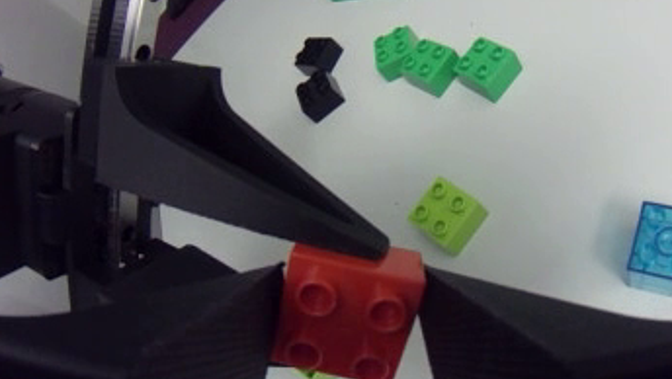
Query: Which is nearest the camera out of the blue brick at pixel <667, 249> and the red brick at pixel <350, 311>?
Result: the red brick
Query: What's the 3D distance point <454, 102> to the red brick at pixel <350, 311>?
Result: approx. 22.1 centimeters
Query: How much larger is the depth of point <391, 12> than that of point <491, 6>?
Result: approx. 6.8 centimeters
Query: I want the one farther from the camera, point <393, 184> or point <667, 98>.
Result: point <393, 184>
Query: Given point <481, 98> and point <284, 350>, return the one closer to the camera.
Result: point <284, 350>
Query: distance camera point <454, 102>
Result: approx. 28.9 centimeters
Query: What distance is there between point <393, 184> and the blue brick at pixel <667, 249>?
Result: approx. 18.1 centimeters
